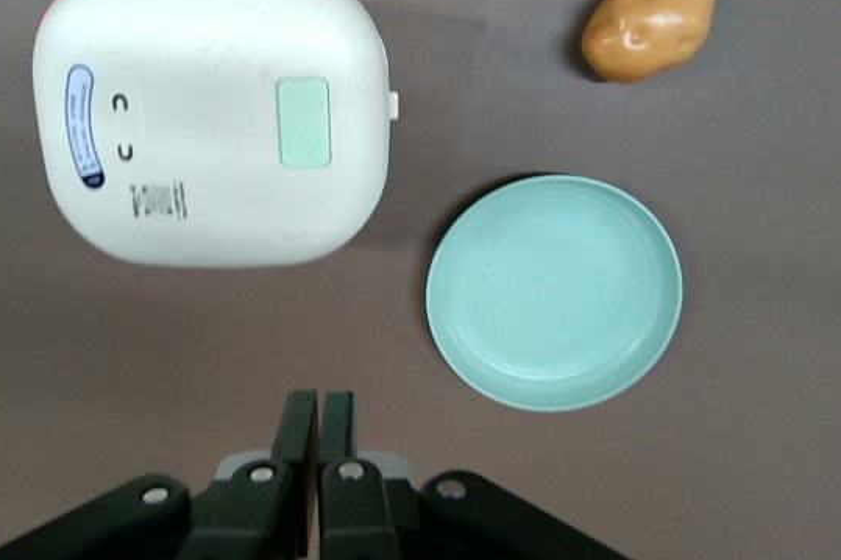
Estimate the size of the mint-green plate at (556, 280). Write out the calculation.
Real size ≈ 19.7 cm
Edge pixels: (426, 293), (681, 293)
Size in pixels = 681 - 426 = 255 px
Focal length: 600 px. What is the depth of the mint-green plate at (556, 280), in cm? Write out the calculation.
Distance from the camera = focal length · real size / size in pixels = 600 · 19.7 / 255 = 46.4 cm
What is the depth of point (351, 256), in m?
0.504
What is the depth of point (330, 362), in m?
0.526
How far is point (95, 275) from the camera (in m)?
0.529
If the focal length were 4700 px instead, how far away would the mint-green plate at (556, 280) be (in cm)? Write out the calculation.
Distance from the camera = focal length · real size / size in pixels = 4700 · 19.7 / 255 = 363.1 cm
